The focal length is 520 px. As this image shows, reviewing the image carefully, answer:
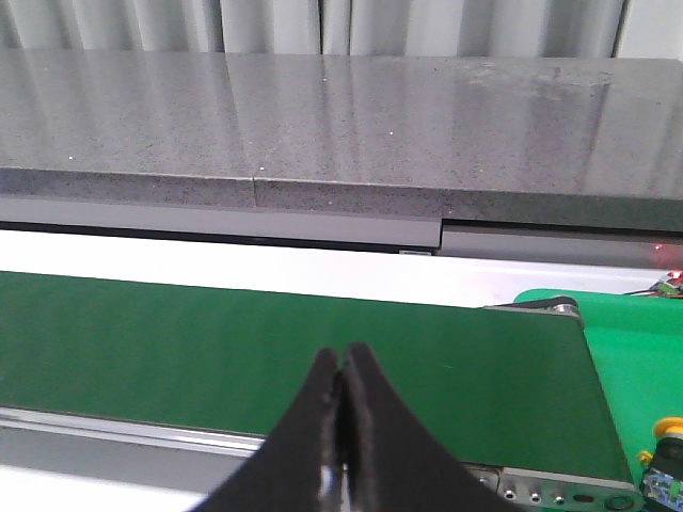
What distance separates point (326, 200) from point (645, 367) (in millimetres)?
357

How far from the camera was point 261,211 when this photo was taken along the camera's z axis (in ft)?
2.114

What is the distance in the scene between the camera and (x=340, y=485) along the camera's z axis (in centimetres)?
8.2

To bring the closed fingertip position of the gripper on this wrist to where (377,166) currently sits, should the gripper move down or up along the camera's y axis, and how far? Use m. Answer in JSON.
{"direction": "up", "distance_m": 0.124}

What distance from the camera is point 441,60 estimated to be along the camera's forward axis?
1054 mm

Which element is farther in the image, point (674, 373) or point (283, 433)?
point (674, 373)

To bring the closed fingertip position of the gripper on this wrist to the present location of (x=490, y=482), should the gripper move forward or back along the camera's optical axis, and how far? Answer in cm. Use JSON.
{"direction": "forward", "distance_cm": 20.6}

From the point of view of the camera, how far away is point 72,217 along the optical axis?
69.4 centimetres

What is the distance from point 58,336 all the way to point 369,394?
0.413 m

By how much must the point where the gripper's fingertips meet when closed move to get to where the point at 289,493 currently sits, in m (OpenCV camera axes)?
(-0.009, -0.002, -0.052)

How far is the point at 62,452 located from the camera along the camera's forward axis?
0.417 metres

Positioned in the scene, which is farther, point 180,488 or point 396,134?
point 396,134

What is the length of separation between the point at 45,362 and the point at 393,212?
37.2cm

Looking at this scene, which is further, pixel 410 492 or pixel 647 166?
pixel 647 166

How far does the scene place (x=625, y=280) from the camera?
587 mm

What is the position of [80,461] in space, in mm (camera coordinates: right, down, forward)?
(-199, 169, 411)

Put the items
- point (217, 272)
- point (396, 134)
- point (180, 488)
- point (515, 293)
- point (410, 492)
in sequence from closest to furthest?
point (410, 492) → point (180, 488) → point (515, 293) → point (217, 272) → point (396, 134)

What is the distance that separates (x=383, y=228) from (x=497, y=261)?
140 mm

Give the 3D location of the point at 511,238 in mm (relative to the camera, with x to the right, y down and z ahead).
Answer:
(204, -6, 618)

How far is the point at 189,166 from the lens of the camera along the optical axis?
0.640 metres

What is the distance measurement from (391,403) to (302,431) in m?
0.016

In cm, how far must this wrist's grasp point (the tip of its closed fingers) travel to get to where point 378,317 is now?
32.5

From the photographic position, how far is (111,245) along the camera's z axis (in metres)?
0.653

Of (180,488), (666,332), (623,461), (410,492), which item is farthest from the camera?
(666,332)

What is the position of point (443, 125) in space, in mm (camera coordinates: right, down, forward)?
(149, -168, 746)

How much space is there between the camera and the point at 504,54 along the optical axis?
43.28 inches

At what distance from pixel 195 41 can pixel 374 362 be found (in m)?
1.214
